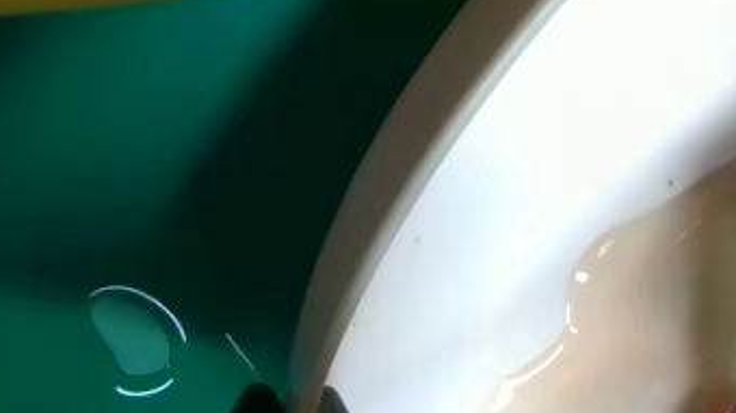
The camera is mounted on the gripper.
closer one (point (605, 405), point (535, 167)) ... point (535, 167)
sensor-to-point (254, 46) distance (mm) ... 77
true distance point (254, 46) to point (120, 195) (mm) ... 24
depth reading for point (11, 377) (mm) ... 92
